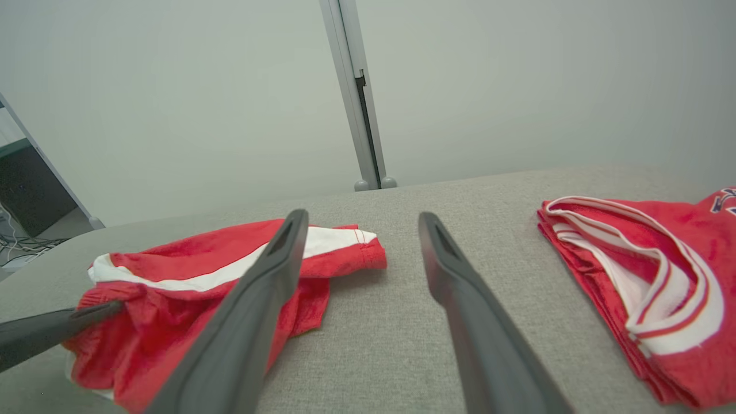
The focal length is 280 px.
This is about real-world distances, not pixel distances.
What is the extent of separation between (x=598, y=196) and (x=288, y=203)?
0.41m

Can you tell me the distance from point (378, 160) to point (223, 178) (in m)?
0.44

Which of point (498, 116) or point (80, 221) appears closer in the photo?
point (498, 116)

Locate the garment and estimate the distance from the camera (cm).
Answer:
[190, 276], 25.9 cm

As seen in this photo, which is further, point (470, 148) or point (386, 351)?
point (470, 148)

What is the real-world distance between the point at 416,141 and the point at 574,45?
34.5 cm

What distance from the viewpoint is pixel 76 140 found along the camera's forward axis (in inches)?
31.24

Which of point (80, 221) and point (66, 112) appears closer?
point (66, 112)

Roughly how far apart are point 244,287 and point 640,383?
0.721ft

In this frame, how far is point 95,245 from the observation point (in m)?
0.46

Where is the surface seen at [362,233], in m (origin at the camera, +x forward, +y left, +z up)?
(0.240, 0.003, -0.025)

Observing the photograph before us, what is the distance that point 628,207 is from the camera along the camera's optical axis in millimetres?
229

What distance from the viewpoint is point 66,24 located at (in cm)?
62.5

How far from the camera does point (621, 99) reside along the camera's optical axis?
545mm

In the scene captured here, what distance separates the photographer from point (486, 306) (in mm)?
67

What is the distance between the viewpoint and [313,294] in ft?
0.77

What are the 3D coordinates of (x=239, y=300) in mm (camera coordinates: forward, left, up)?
(70, 32, -24)

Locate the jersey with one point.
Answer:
(637,276)

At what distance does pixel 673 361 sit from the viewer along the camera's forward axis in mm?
136
